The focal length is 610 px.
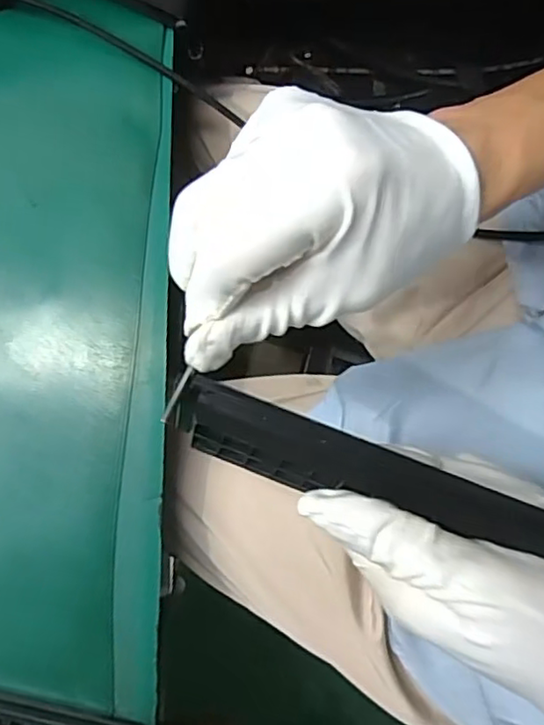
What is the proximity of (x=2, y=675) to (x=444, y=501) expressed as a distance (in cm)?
28.4

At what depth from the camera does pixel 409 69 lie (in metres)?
1.017

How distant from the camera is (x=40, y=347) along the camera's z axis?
39.2 cm

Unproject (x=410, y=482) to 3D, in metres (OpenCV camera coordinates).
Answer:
(0.048, 0.041, 0.231)

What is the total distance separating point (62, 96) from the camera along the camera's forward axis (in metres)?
0.402

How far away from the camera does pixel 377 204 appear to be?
19.7cm

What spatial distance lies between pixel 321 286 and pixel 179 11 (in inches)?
12.07

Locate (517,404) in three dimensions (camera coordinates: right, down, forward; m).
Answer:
(0.124, 0.019, 0.337)

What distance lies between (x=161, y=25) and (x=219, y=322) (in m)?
0.297

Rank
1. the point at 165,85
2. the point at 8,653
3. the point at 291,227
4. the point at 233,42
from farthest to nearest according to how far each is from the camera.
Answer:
the point at 233,42 → the point at 165,85 → the point at 8,653 → the point at 291,227

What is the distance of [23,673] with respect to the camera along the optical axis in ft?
1.186

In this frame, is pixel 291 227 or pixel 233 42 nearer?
pixel 291 227

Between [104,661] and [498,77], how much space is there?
103.7cm

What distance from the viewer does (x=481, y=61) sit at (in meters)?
1.003

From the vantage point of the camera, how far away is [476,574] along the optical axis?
21.7 cm

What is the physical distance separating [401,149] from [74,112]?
286mm

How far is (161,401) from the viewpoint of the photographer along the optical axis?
388mm

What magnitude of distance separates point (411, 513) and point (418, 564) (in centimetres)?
1.7

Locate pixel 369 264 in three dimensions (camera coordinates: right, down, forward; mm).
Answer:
(33, -34, 212)

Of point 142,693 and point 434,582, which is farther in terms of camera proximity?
point 142,693

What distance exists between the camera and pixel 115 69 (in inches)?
16.02

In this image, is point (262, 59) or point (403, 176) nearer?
point (403, 176)

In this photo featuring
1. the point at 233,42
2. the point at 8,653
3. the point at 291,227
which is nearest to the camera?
the point at 291,227
